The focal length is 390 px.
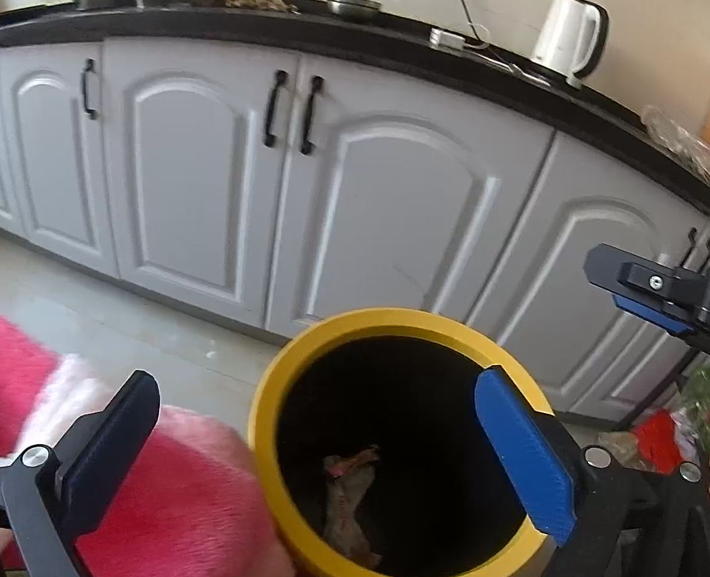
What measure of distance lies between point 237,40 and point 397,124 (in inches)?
10.83

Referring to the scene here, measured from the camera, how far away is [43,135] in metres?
0.63

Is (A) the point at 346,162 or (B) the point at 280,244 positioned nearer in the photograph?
(A) the point at 346,162

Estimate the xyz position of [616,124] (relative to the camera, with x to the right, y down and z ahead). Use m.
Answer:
(0.397, -0.232, 0.446)

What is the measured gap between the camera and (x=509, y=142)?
0.52m

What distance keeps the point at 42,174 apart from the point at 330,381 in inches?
34.94

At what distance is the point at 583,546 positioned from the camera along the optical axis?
0.155ft

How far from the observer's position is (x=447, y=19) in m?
0.84

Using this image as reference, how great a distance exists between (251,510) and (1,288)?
1.18 metres

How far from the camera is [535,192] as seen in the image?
1.836ft

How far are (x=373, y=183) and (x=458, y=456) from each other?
1.376 ft

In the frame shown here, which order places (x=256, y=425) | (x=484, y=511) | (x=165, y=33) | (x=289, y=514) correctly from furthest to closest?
1. (x=165, y=33)
2. (x=484, y=511)
3. (x=256, y=425)
4. (x=289, y=514)

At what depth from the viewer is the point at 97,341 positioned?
2.668 feet

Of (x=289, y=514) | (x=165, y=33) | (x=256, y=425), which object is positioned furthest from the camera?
(x=165, y=33)

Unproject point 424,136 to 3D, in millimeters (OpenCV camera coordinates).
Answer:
(107, -223, 542)

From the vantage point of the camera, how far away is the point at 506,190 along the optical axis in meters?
0.57

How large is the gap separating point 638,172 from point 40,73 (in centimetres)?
116.7

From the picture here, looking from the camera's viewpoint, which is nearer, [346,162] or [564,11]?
[346,162]

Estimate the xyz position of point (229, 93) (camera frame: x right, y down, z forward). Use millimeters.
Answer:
(-195, -312, 543)

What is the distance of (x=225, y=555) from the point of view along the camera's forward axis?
0.493 ft

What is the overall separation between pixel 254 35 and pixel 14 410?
0.55m

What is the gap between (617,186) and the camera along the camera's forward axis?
0.52m

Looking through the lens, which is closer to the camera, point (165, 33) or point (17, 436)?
point (17, 436)
